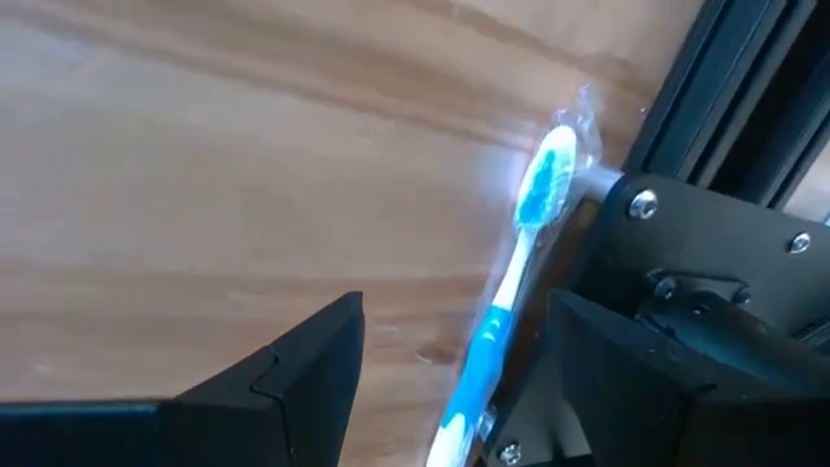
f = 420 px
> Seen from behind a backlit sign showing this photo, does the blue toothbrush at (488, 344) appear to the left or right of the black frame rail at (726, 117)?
right
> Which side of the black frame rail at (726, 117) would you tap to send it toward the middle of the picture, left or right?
right
